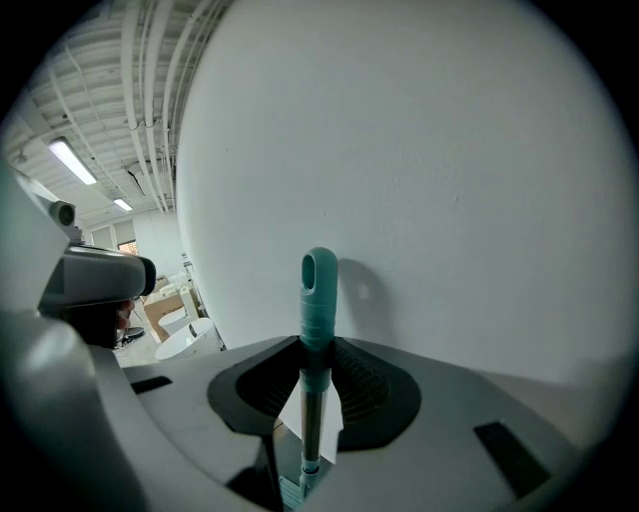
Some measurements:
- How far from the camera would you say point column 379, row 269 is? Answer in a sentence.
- It's about 7.9cm away.
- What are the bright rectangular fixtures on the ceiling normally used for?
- Lighting the room
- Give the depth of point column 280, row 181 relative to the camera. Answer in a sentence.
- It's about 11.5cm away.
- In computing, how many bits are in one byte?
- Eight
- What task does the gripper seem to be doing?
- Grasping a long-handled tool
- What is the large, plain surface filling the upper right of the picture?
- A white wall
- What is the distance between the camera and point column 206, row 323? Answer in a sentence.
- It's about 126.9cm away.
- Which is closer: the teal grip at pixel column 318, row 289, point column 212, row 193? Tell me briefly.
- Closer: the teal grip at pixel column 318, row 289
